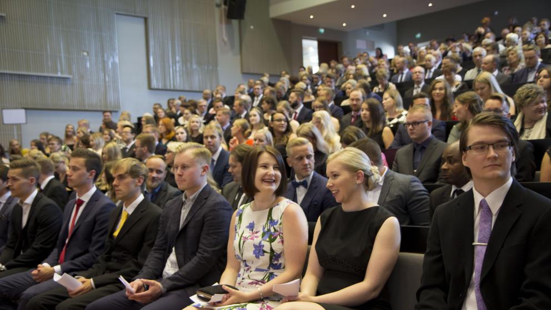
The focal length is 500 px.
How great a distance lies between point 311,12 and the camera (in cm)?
1545

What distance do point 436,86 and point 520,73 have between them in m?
1.92

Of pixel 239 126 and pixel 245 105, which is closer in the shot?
pixel 239 126

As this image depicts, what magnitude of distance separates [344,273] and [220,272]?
3.31ft

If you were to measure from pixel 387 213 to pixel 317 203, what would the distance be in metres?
1.10

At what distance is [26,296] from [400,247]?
243 centimetres

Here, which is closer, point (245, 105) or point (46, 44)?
point (245, 105)

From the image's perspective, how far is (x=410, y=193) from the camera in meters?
3.05

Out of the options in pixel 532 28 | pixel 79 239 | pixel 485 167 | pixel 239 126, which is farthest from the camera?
pixel 532 28

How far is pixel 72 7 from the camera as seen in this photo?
39.3 ft

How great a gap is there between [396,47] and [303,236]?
63.4ft

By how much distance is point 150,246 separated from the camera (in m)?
3.25

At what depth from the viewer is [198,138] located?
6922 millimetres

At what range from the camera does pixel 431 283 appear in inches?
74.6

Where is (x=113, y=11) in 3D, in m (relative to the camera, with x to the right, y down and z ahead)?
(-4.16, -3.67, 12.72)

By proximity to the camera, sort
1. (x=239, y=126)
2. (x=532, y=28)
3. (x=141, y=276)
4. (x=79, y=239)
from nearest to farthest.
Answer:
(x=141, y=276) < (x=79, y=239) < (x=239, y=126) < (x=532, y=28)

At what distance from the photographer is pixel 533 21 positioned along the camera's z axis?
1183 centimetres

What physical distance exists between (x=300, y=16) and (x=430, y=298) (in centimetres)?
1494

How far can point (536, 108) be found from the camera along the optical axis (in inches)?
146

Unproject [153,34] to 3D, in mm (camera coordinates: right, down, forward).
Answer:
(-3300, -3255, 13453)

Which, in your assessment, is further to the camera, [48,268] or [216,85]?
[216,85]

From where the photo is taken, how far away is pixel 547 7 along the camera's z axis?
15.8 m

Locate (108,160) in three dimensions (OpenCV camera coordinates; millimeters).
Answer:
(-1764, 61, 5234)
